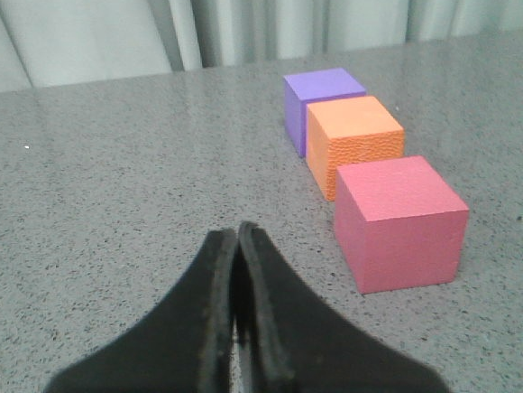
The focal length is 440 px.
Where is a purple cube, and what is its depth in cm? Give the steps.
Location: (305, 88)
Opposite edges: (286, 124), (342, 68)
Apparent size = √((342 − 286)² + (124 − 68)²) = 79 px
Physical size ≈ 7.8 cm
Distance = focal length × physical size ÷ apparent size = 440 × 7.8 ÷ 79 = 43.4 cm
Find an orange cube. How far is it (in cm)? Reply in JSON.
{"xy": [352, 130], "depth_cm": 33.6}
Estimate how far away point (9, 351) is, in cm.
26.5
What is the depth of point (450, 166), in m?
0.388
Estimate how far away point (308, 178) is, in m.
0.393
